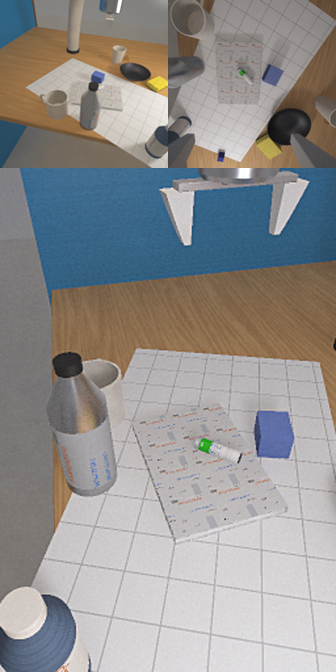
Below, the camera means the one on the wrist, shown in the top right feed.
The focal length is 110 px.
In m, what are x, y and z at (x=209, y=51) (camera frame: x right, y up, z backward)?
(-0.139, 0.107, -0.346)

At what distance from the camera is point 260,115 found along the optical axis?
42.7cm

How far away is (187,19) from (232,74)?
0.205 m

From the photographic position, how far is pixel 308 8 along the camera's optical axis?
33.1cm

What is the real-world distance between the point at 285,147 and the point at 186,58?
20.21 inches

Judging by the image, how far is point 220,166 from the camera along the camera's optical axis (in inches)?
19.44

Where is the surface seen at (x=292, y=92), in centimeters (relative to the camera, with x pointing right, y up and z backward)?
(15.1, -3.1, -40.8)

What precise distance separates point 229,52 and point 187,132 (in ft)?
1.205

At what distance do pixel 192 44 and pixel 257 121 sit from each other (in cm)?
36.3

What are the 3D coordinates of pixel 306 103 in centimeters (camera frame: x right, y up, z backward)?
(21.0, -7.5, -42.5)

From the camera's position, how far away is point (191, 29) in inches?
12.63

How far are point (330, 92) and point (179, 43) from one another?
21.78 inches

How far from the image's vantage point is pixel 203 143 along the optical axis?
450 millimetres

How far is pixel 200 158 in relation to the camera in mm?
474

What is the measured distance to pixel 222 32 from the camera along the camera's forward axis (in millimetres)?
333

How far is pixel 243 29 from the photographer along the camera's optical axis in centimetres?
33.5

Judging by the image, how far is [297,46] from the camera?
36.1cm

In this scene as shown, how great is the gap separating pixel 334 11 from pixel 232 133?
0.546m
